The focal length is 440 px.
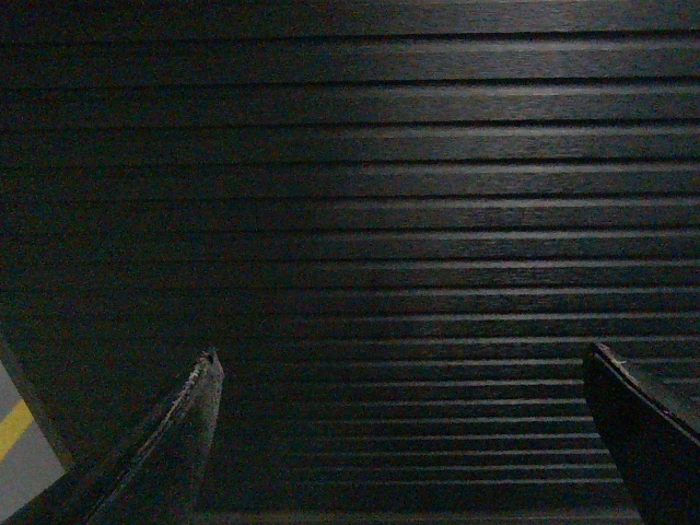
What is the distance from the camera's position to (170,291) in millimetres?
289

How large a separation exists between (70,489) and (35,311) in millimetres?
335

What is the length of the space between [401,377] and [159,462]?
309 mm

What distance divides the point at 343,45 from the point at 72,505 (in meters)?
0.24

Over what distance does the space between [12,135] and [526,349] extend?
14.98 inches

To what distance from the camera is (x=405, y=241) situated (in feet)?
0.93

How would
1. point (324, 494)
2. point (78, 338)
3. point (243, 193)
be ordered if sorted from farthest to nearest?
1. point (324, 494)
2. point (78, 338)
3. point (243, 193)

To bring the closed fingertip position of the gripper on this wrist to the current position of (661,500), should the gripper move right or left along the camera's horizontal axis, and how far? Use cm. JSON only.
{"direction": "right", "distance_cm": 4.5}

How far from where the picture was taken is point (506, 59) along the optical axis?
24.7 cm

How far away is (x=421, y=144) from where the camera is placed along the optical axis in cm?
27.3

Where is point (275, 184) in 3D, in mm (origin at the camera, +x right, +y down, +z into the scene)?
(-54, -55, 281)

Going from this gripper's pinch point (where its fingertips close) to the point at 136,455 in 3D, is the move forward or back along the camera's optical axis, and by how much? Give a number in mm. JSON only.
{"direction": "back", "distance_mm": 31}

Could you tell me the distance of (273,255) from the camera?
30.5cm

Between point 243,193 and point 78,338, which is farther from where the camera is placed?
point 78,338

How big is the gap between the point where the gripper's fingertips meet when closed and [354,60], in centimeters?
19.9

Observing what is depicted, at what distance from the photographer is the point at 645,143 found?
275 mm

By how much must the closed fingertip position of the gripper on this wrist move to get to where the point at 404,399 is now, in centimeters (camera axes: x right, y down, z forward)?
(3.1, 9.0, 28.1)

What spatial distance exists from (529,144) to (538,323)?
0.447 feet

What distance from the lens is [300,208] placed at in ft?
0.95

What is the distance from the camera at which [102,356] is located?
0.35 m

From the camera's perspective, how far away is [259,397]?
1.173 feet

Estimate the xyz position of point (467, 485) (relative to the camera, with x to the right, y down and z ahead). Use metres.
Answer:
(0.110, 0.218, 0.440)

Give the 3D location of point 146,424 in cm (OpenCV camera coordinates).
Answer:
(-3.7, 2.7, 7.5)

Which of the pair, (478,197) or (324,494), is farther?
(324,494)

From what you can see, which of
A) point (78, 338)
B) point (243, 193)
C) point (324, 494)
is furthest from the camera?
point (324, 494)

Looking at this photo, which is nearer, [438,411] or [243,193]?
[243,193]

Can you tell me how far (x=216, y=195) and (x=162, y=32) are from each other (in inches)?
3.65
